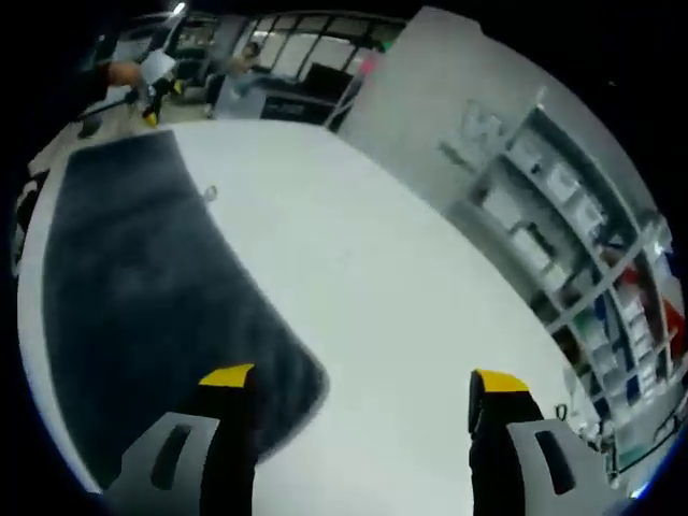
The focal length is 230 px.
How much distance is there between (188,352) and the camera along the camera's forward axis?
0.172 meters

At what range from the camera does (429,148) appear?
2.193m

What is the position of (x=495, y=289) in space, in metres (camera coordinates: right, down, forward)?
(0.439, 0.071, 0.629)

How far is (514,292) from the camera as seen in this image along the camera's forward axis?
0.720 meters

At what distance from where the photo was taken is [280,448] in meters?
0.159

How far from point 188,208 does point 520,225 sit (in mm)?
2351

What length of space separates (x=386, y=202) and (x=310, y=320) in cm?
46.2

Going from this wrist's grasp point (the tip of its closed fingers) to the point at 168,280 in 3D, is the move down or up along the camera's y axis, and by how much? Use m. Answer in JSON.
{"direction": "up", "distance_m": 0.040}

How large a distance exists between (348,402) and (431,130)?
8.627ft

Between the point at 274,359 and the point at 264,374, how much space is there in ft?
0.070

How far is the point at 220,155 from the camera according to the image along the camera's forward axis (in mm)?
427

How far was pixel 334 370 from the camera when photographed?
24.8 centimetres

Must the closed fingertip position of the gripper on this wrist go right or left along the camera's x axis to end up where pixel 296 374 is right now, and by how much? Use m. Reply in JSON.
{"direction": "left", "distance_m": 0.076}

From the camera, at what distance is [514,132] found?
1.633m

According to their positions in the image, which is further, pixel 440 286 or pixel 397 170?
pixel 397 170

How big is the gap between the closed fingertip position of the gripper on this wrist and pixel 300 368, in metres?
0.134

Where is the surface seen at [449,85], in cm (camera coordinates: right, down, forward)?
(101.5, -198.8, 174.3)

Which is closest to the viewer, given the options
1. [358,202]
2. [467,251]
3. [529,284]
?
[358,202]

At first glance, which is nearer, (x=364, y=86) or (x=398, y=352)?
(x=398, y=352)

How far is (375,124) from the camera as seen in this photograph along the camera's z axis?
2.325m

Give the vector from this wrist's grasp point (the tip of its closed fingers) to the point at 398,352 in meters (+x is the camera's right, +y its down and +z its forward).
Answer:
(0.048, 0.066, 0.181)

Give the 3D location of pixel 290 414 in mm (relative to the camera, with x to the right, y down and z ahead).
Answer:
(-66, 146, 186)

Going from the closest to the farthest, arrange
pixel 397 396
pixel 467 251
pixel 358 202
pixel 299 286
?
pixel 397 396, pixel 299 286, pixel 358 202, pixel 467 251

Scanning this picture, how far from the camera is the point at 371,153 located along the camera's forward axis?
2.517 m

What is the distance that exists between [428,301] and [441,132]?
93.37 inches

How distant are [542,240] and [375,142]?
7.288 feet
